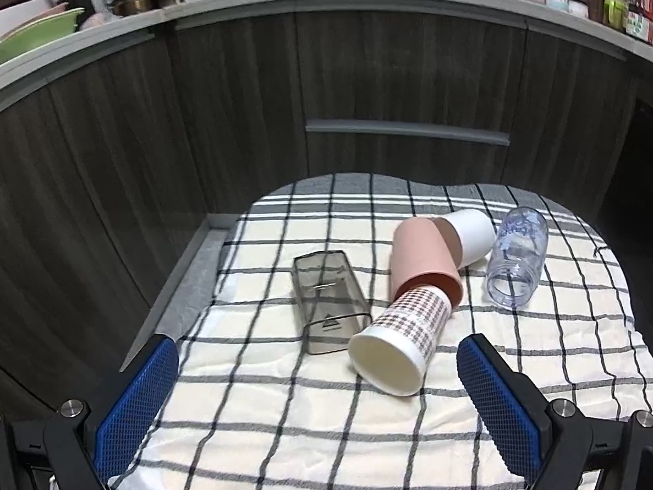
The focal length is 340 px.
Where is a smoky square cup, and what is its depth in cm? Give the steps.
Pixel: (327, 301)
Opposite edges: (322, 251), (339, 351)
Apparent size = √((339 − 322)² + (351 − 251)²) = 101 px
Real size ≈ 10.4 cm
Depth = focal length × real size / apparent size = 340 × 10.4 / 101 = 35.0 cm
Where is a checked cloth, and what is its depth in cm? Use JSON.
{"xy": [298, 445], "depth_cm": 25.1}
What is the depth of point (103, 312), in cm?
66.3
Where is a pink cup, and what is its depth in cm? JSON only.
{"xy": [423, 261], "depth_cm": 31.9}
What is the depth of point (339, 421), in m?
0.27
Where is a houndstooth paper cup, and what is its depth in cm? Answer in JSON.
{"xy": [398, 340], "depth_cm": 25.2}
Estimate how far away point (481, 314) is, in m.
0.34
